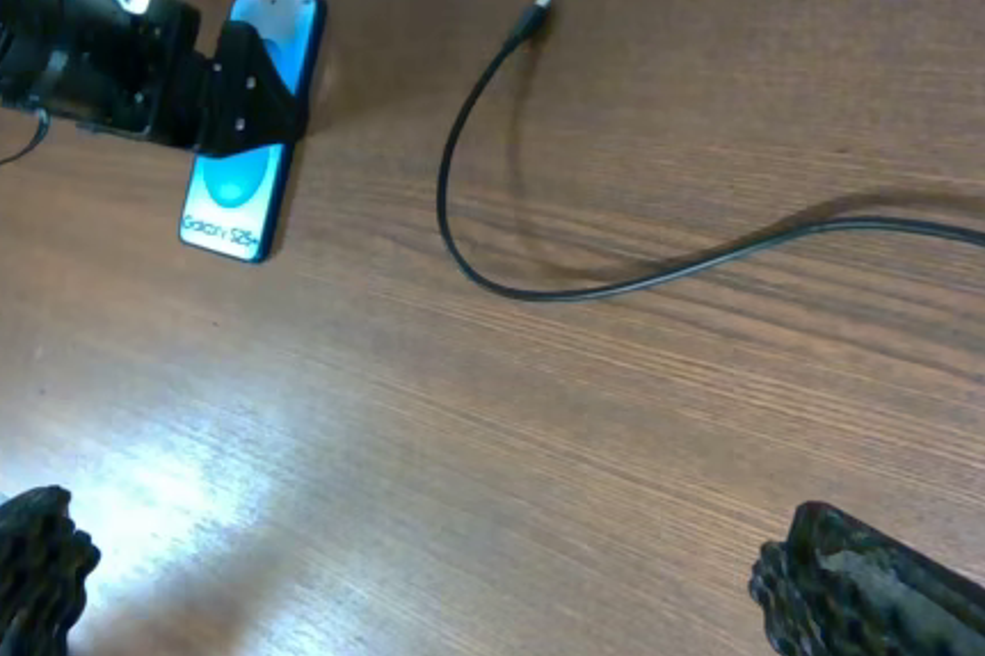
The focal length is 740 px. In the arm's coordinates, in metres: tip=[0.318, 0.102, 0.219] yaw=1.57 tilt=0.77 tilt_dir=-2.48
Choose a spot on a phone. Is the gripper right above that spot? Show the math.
Phone: pixel (236, 190)
Where the gripper would land: (737, 428)
Error right in the image ≈ -0.270 m
Error up in the image ≈ 0.125 m
Image right, in the arm's axes = (cos(yaw), sin(yaw)) = (cos(1.57), sin(1.57)) = (0.001, 1.000)
Image up, in the arm's axes = (-sin(yaw), cos(yaw)) = (-1.000, 0.001)
Move = error right × image right + error up × image up = -0.270 × (0.001, 1.000) + 0.125 × (-1.000, 0.001) = (-0.125, -0.270) m
Target = tip + move = (0.318, 0.102) + (-0.125, -0.270) = (0.193, -0.168) m
Distance to move = √((-0.125)² + (-0.270)²) = 0.298 m
Lined up (within 0.02 m)? 0.298 ≥ 0.02, so no
